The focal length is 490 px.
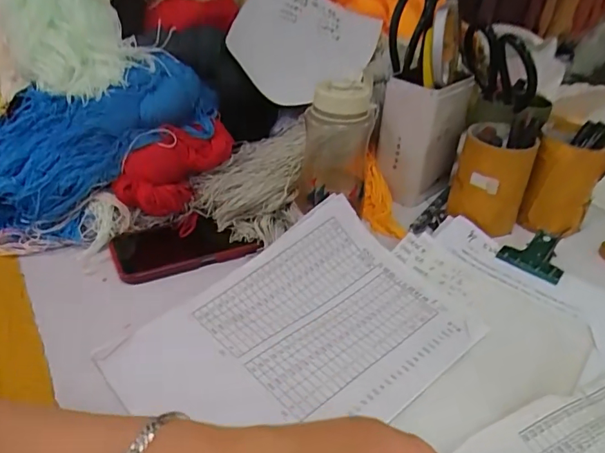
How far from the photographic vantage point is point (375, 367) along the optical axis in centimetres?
42.7

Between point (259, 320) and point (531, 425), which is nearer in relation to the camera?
point (531, 425)

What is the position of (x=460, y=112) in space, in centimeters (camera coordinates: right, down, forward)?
(20.5, -14.8, 64.0)

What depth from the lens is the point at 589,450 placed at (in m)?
0.368

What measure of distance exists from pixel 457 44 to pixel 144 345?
0.491m

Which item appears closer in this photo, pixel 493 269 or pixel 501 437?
pixel 501 437

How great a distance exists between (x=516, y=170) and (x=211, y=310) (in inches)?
14.91

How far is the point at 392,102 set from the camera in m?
0.621

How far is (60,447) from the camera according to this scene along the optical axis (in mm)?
273

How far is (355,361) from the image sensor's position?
0.433m

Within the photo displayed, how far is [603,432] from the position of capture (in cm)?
38.2

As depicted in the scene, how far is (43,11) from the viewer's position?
540 millimetres

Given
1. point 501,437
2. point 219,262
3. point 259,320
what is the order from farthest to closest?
point 219,262
point 259,320
point 501,437

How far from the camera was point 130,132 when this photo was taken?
21.87 inches

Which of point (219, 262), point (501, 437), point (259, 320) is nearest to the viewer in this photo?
point (501, 437)

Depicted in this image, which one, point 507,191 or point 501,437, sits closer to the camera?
point 501,437

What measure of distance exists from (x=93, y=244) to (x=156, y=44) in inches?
9.66

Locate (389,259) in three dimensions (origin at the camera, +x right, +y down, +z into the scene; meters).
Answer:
(0.096, 0.037, 0.544)

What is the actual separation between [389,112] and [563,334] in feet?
1.062

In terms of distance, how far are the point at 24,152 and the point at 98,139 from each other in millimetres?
81

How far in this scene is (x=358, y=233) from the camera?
1.797ft

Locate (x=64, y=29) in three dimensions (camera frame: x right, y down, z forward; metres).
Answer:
(-0.282, -0.233, 0.582)

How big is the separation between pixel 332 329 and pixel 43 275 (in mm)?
303
